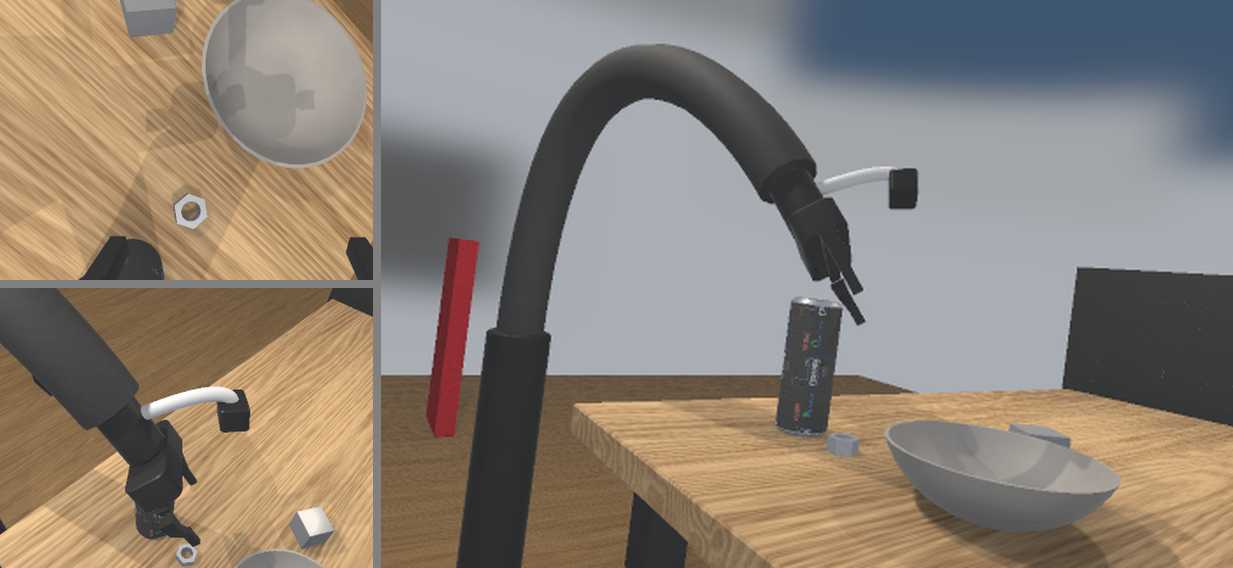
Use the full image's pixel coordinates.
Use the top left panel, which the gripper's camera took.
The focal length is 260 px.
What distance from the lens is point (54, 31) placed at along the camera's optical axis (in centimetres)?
24.3

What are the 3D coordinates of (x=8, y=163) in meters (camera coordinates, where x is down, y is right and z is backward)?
(0.018, -0.132, -0.224)

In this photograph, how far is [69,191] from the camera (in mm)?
226

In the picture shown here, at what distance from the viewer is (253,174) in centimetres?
24.7

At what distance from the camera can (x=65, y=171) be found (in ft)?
0.75

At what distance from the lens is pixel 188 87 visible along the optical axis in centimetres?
25.1

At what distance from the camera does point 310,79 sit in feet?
0.87

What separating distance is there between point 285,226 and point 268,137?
90mm

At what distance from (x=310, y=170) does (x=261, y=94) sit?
0.09 metres

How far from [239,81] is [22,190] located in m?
0.20

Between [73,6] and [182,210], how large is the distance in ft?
0.67

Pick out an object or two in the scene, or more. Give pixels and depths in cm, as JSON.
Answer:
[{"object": "bowl", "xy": [284, 79], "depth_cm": 26.3}, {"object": "nut", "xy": [196, 218], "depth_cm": 22.5}]

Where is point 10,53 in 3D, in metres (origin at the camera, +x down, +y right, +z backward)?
(-0.069, -0.137, -0.236)

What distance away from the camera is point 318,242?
0.805 feet

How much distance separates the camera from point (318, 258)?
0.24m
